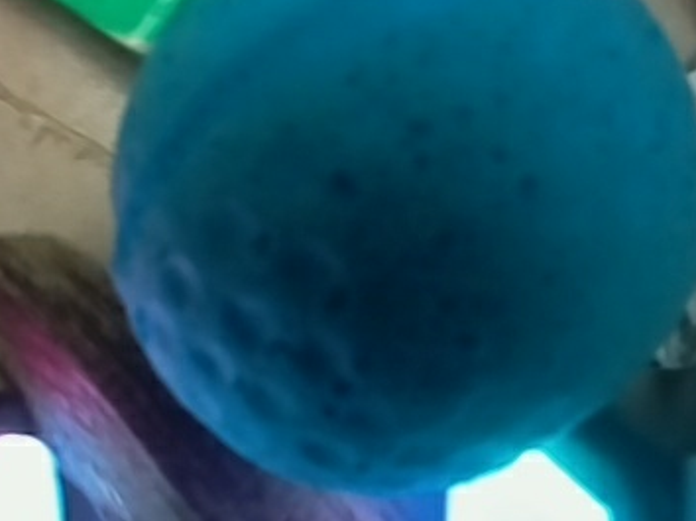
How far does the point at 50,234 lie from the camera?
6.5 cm

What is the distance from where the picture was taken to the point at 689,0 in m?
0.07

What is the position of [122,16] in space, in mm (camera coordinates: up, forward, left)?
(20, 51, 18)

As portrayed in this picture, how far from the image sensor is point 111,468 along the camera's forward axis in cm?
5.5

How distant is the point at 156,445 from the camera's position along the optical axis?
0.05 metres

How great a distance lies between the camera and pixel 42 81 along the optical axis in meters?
0.07

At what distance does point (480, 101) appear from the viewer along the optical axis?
3.3cm

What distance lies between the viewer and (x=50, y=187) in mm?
66

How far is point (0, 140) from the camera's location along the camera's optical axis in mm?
65

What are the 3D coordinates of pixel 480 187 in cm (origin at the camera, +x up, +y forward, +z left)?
(0.4, 3.4, -0.7)

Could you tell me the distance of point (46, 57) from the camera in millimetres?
64

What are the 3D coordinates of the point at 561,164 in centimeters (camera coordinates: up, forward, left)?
(0.5, 3.4, -1.1)
